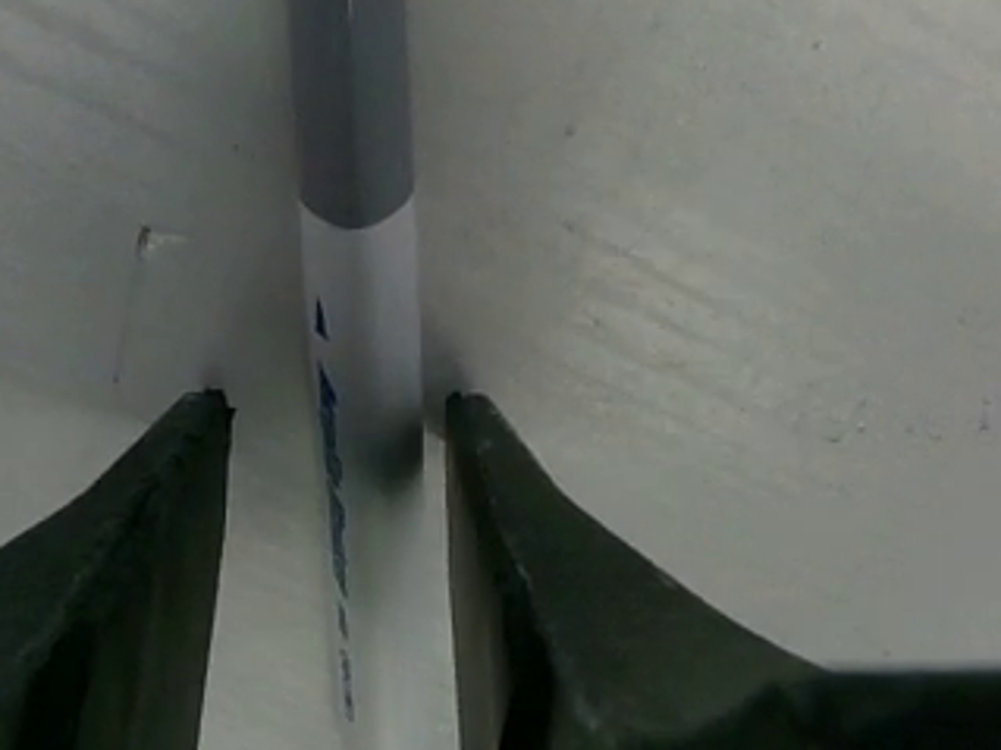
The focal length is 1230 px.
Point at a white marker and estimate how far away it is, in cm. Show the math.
Pixel: (356, 349)
Edge pixels: (313, 365), (423, 358)
Span in pixels = √((423 - 313)² + (365 - 358)²) = 110 px
Real span ≈ 1.3 cm
Depth = focal length · real span / span in pixels = 1230 · 1.3 / 110 = 14.5 cm
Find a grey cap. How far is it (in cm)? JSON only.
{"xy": [343, 64], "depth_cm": 12.3}
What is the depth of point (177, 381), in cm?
14.8
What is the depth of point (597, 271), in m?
0.143
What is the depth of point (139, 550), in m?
0.105
